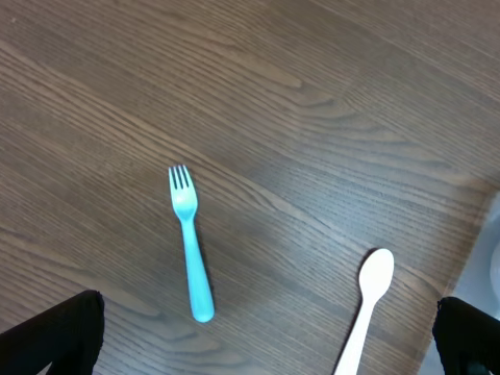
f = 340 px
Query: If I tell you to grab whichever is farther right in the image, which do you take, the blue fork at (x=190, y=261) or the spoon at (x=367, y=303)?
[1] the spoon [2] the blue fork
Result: 1
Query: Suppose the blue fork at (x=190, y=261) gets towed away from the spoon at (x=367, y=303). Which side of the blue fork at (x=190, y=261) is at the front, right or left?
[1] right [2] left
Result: 2
